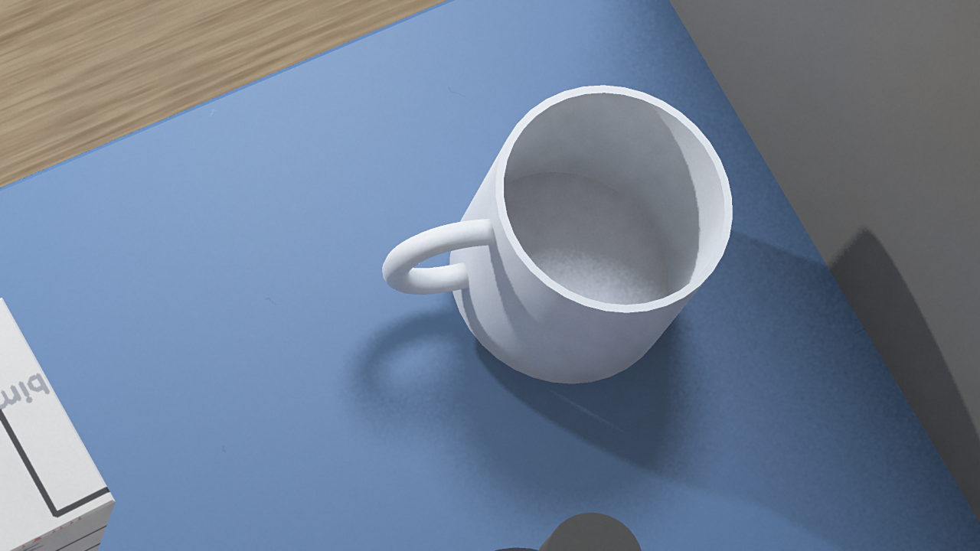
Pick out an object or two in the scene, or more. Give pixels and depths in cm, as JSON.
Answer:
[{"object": "mug", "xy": [588, 226], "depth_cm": 117.0}]

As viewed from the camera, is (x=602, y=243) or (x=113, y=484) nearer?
(x=113, y=484)

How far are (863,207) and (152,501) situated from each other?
294mm

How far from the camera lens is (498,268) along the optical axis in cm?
109.5

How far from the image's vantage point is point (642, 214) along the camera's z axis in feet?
3.861

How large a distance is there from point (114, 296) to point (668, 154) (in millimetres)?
217

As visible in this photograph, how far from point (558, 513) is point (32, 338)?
0.209m

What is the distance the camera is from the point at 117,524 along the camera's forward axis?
3.575 feet

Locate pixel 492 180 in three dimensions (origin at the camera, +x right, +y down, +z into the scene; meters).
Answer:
(0.001, -0.035, 1.089)

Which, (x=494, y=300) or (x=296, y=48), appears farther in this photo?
(x=296, y=48)

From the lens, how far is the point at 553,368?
1.134m

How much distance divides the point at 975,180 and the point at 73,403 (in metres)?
0.341

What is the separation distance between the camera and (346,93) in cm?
117.2

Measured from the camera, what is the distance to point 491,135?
1.179m

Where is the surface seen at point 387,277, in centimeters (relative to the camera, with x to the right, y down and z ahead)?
(-3.8, 0.1, 110.3)

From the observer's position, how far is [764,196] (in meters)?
1.197

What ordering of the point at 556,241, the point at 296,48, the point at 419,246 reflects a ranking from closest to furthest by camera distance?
the point at 419,246 < the point at 556,241 < the point at 296,48

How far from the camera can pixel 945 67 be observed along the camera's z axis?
1052 mm
